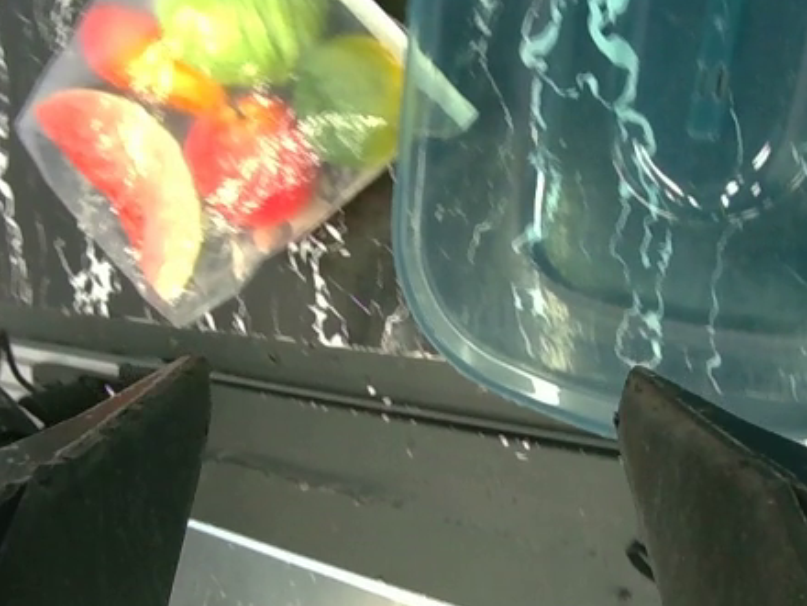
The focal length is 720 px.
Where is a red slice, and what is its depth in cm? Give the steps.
Position in the image: (116, 144)
Endpoints: (78, 90), (195, 260)
Apparent size = sqrt((195 - 78)^2 + (260 - 90)^2) = 206 px
Real size: about 13.1 cm
Distance from the camera = focal length * real size / apparent size = 720 * 13.1 / 206 = 45.8 cm
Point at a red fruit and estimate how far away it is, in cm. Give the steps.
Position in the image: (254, 166)
Endpoints: (225, 105), (279, 223)
Apparent size = sqrt((279 - 225)^2 + (223 - 105)^2) = 130 px
Real size: about 7.5 cm
Distance from the camera = focal length * real size / apparent size = 720 * 7.5 / 130 = 41.5 cm
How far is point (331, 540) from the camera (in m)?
0.518
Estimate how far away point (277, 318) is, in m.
0.522
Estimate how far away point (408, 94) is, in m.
0.350
